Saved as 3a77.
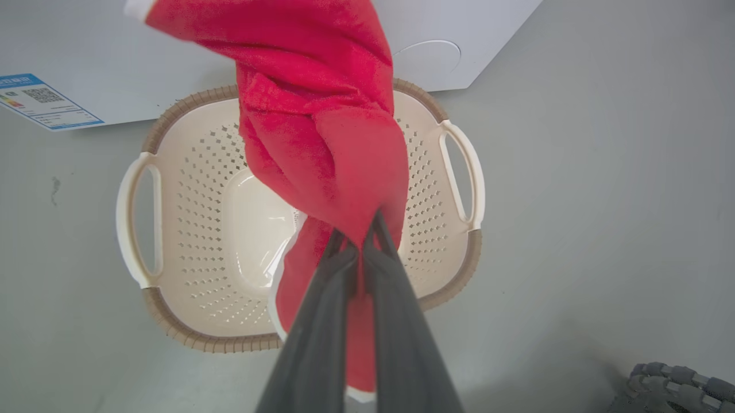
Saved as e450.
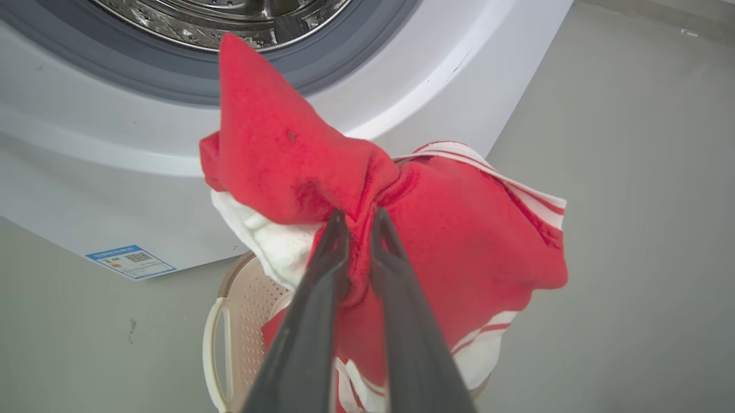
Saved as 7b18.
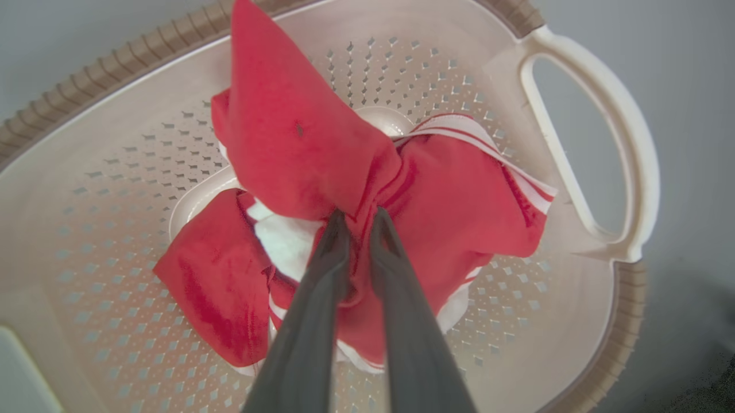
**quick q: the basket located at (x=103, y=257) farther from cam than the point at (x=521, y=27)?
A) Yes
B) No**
A

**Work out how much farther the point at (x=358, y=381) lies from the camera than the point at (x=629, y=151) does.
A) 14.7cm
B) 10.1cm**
B

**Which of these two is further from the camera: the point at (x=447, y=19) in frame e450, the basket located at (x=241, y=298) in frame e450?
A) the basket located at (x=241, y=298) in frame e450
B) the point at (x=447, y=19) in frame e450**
A

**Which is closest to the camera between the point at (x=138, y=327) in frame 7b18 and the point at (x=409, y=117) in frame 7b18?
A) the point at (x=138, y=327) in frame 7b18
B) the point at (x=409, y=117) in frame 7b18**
A

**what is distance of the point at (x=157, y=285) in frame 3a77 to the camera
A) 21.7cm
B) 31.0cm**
A

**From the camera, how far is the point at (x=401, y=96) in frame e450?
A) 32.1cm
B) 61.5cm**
A

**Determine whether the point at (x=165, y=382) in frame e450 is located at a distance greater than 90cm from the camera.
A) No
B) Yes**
A

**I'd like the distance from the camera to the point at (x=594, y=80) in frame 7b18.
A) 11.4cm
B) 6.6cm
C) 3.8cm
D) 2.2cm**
A

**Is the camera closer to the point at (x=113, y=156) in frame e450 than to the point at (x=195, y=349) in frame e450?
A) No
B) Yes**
B

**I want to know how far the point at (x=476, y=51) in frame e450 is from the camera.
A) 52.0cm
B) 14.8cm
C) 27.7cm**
C

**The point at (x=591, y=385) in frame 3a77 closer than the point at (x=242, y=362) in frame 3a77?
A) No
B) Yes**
A

